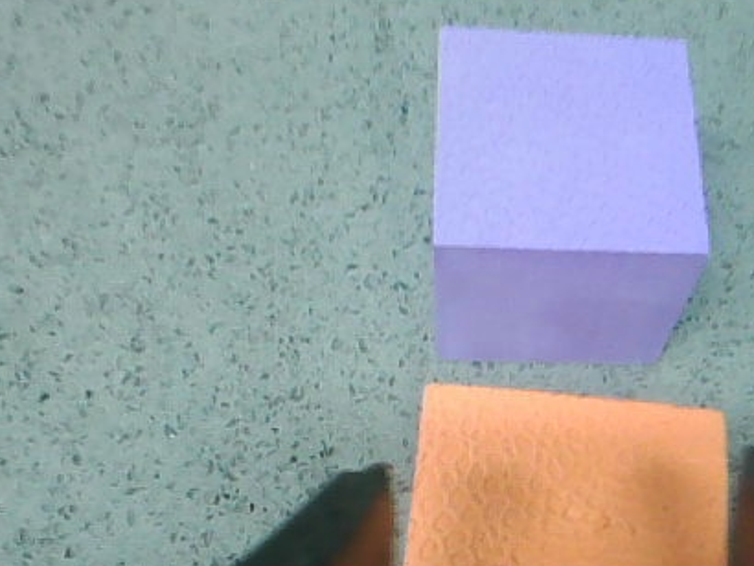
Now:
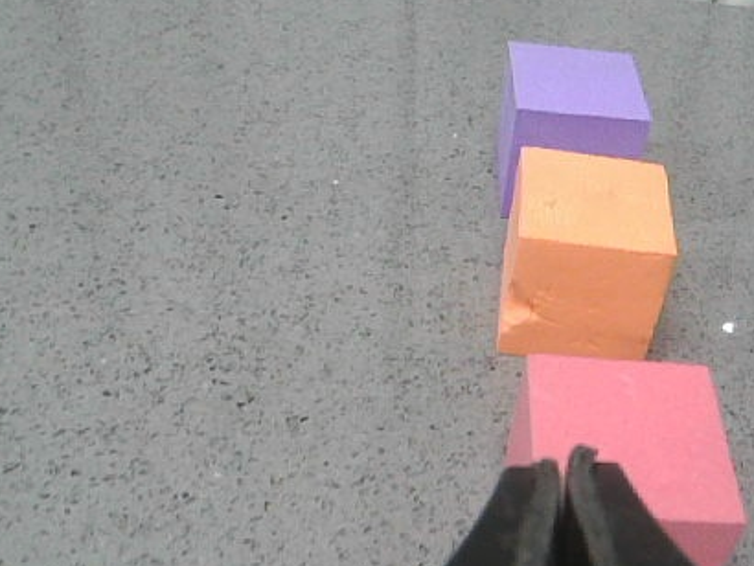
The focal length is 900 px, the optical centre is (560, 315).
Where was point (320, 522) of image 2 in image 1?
out of view
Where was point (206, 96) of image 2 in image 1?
out of view
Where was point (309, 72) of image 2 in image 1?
[130, 15]
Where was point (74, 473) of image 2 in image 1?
out of view
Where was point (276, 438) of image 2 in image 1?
out of view
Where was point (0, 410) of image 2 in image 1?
out of view
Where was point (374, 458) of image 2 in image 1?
out of view
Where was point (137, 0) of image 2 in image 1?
out of view
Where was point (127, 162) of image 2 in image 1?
out of view
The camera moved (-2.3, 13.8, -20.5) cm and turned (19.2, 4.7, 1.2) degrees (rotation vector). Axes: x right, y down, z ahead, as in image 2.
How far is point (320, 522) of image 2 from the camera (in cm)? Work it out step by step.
In image 1: out of view, so can't triangulate
Depth by eye ≈ 29.3 cm
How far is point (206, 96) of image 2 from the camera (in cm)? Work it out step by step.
In image 1: out of view, so can't triangulate
Depth by eye ≈ 46.0 cm
